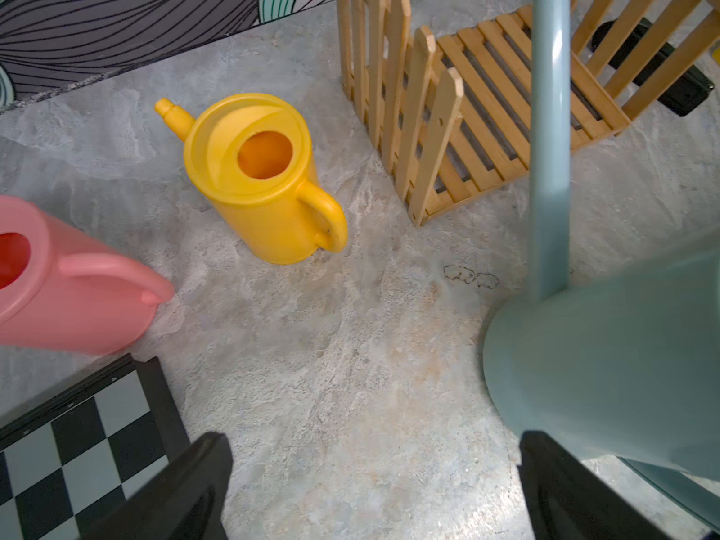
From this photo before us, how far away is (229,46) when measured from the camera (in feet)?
1.398

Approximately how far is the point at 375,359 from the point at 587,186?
0.312m

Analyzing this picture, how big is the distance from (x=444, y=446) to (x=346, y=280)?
17.4 centimetres

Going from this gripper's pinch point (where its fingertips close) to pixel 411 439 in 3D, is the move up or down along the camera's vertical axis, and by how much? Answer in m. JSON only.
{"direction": "down", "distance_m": 0.093}

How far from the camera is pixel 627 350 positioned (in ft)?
0.453

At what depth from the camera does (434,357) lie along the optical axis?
0.961 ft

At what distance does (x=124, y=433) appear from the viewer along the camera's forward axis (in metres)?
0.246

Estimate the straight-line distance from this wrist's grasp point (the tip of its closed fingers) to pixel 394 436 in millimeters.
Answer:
203

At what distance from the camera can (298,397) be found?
0.286 metres

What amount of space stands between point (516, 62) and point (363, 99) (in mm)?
208

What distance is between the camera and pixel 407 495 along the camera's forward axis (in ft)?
0.851

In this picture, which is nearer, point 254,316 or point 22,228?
point 22,228

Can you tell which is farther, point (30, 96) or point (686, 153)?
point (30, 96)

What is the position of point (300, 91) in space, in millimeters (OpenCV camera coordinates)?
(-76, -216, 399)

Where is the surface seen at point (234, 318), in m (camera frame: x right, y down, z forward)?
(-0.125, 0.046, 0.310)

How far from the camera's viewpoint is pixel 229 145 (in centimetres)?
23.0

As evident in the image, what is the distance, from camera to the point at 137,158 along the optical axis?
37.2 centimetres

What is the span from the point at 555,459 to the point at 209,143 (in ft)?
0.836

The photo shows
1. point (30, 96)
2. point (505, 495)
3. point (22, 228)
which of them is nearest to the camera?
point (22, 228)

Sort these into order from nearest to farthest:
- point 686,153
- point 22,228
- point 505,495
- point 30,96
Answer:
point 22,228 < point 505,495 < point 686,153 < point 30,96

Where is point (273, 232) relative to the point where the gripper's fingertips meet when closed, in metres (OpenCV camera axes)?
(-0.078, -0.081, 0.168)

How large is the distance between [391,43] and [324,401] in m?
0.289

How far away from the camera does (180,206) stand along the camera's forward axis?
35.1 cm

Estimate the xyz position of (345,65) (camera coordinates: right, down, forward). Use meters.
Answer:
(-0.016, -0.225, 0.361)

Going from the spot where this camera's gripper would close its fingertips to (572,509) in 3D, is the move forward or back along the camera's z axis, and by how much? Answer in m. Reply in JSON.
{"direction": "back", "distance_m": 0.027}

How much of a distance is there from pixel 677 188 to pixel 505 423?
337 mm
